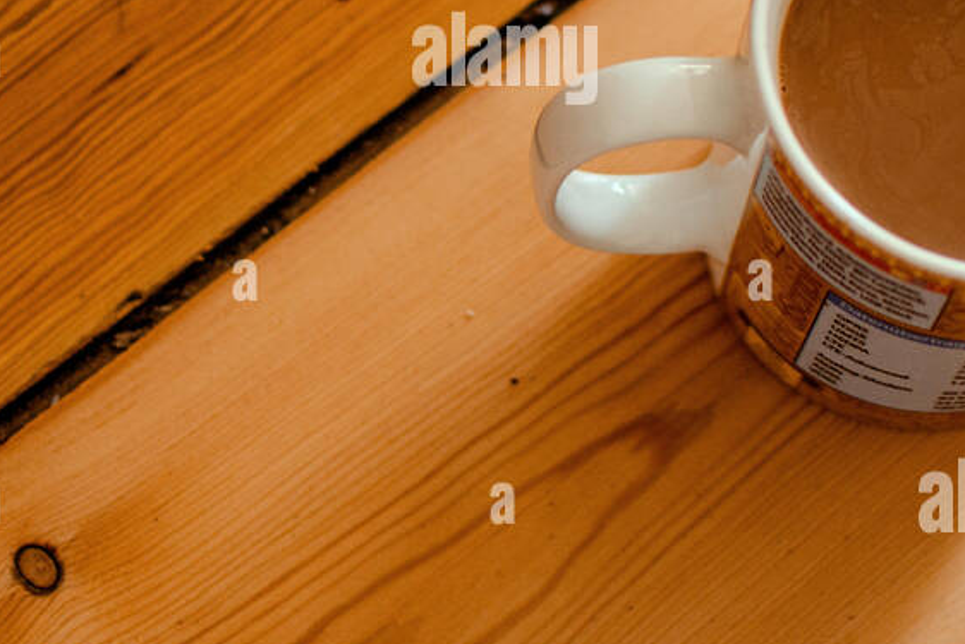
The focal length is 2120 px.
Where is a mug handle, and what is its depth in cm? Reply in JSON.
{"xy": [637, 122], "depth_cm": 34.4}
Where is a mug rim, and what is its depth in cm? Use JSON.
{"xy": [964, 265], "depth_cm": 32.2}
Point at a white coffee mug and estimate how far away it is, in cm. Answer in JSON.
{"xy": [838, 253], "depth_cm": 33.8}
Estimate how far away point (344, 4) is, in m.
0.426
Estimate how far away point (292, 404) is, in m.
0.410
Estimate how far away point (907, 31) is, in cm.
36.0
